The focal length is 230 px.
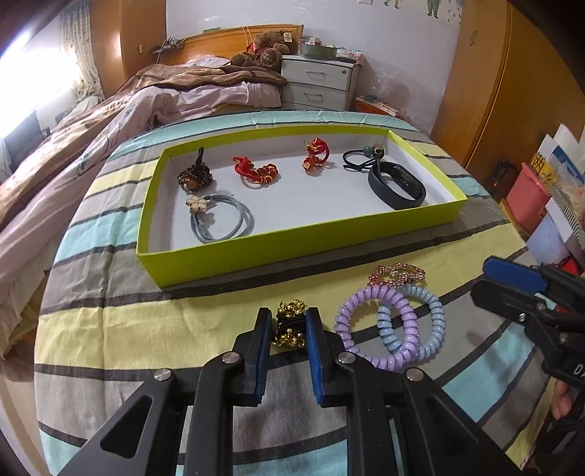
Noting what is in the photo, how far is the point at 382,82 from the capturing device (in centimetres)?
108.1

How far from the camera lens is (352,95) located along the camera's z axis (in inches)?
42.01

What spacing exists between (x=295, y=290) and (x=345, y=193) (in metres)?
0.109

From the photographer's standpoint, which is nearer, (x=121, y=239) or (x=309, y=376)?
(x=309, y=376)

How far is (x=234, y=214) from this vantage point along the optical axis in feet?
0.570

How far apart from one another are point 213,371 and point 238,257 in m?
0.074

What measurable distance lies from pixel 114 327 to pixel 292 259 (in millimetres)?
132

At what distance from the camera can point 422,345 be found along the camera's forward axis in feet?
0.383

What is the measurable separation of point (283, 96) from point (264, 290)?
1330 millimetres

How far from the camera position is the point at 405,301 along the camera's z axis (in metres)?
0.123

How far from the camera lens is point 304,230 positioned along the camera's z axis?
12.8 centimetres

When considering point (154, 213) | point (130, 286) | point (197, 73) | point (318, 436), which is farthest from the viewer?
point (197, 73)

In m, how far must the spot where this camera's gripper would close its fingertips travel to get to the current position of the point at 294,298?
0.011

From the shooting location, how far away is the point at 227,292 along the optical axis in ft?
0.443

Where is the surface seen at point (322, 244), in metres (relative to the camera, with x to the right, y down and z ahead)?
(0.021, -0.008, 0.147)

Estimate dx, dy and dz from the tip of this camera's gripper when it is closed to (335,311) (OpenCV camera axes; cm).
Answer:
(2.8, -0.1, 0.3)

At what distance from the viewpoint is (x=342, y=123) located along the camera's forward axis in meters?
0.319

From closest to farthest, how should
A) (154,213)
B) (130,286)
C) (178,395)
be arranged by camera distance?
(178,395)
(130,286)
(154,213)

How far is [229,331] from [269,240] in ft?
0.189

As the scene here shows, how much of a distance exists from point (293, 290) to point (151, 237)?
10.4 centimetres

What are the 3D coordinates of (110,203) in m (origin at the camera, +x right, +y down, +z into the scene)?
(-0.191, -0.056, 0.179)

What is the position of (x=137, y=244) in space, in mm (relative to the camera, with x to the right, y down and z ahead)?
(-91, -7, 112)

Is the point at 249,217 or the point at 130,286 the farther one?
the point at 249,217

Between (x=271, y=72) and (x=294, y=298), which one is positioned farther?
(x=271, y=72)

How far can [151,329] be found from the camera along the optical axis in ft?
0.374

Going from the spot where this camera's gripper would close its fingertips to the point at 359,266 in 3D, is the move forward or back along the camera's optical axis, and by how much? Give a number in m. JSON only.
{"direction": "forward", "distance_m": 0.024}

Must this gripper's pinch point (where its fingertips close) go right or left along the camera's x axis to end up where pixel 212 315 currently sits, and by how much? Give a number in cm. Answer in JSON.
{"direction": "left", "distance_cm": 4.6}
